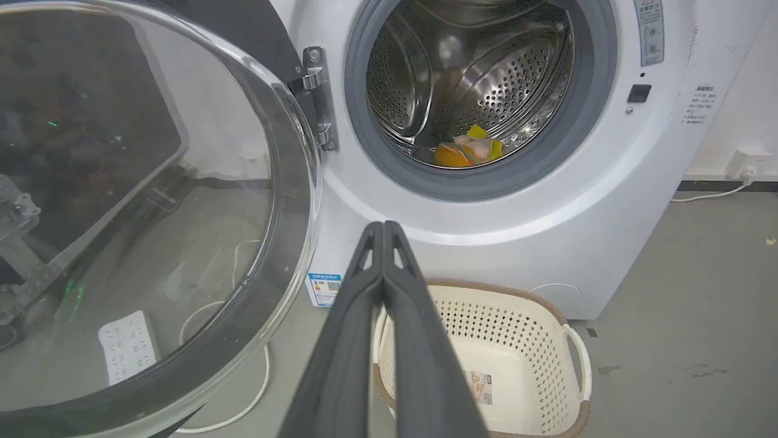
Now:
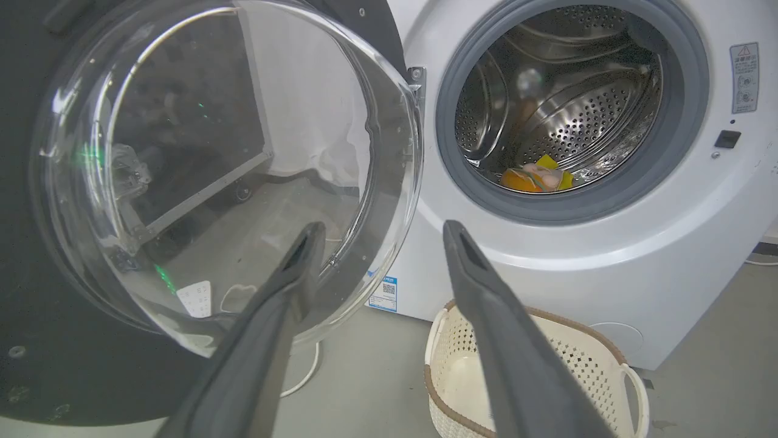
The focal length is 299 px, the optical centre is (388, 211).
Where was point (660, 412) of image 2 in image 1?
[604, 358]
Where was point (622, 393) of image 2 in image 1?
[566, 353]
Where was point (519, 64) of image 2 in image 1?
[438, 32]
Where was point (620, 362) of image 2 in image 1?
[561, 323]
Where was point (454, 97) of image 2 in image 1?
[360, 76]
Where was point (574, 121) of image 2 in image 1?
[499, 87]
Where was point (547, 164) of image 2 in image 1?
[477, 134]
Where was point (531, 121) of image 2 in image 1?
[458, 91]
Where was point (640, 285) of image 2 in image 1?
[573, 246]
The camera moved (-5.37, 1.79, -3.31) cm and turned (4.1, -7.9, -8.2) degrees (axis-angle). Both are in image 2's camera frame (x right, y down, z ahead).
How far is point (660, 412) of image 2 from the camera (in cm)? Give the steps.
Same point in image 1: (604, 358)
Lens distortion: too large to triangulate
Depth ≈ 51.6 cm
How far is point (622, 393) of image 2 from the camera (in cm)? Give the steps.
Same point in image 1: (566, 353)
Lens distortion: too large to triangulate
Depth ≈ 42.4 cm
